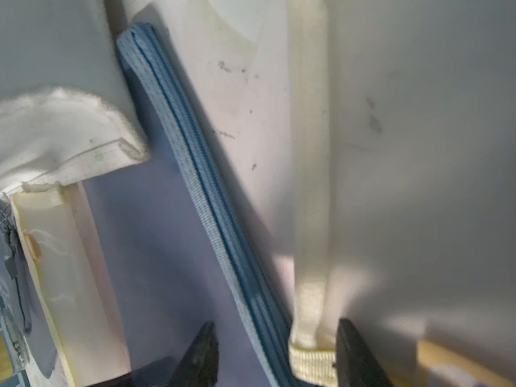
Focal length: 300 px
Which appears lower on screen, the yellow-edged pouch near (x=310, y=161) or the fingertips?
The fingertips
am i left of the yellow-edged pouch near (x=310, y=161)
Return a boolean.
True
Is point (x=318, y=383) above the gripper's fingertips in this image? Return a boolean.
False
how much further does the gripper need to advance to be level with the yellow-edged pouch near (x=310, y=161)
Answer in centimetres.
1.3 cm
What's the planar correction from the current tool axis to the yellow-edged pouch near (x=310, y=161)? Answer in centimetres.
Right: 1.1 cm / up: 5.0 cm
